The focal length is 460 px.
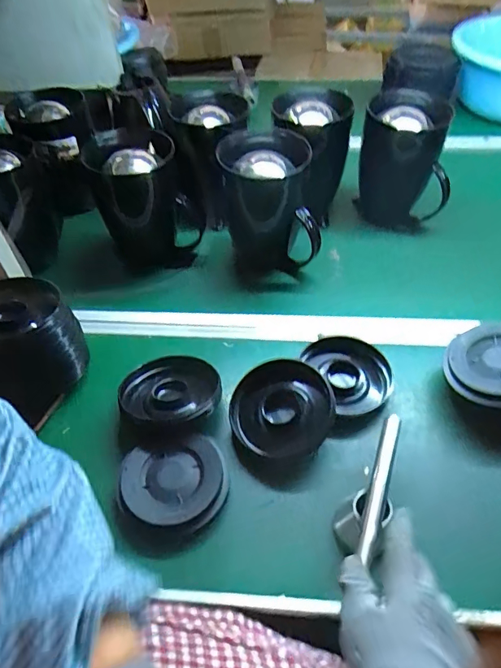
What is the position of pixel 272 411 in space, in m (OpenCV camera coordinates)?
(0.026, 0.093, 0.554)

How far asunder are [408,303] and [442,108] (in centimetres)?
30.2

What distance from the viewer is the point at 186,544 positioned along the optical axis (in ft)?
1.589

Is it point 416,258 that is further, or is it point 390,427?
point 416,258

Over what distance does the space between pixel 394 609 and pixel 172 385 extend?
358mm

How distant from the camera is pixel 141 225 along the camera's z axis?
798 millimetres

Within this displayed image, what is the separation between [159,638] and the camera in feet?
1.221

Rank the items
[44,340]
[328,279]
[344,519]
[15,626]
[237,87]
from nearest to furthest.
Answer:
1. [15,626]
2. [344,519]
3. [44,340]
4. [328,279]
5. [237,87]

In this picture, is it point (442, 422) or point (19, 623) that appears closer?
point (19, 623)

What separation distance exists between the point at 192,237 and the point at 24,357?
1.197 feet

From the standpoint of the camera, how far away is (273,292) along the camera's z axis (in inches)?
28.60

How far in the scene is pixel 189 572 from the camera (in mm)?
474

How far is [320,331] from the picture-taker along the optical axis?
0.641m

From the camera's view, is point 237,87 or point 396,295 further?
point 237,87

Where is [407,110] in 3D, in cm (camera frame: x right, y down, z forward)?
(25.5, -36.3, 75.3)

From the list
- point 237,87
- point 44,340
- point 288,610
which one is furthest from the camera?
point 237,87

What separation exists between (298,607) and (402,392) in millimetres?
288

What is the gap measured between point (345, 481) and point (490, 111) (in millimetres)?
991

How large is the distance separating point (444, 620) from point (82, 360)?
494mm

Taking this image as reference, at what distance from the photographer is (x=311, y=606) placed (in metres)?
0.443

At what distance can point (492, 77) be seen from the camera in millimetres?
1030

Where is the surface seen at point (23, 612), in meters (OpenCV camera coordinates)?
(-0.132, 0.162, 0.270)

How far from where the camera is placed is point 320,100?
2.599ft
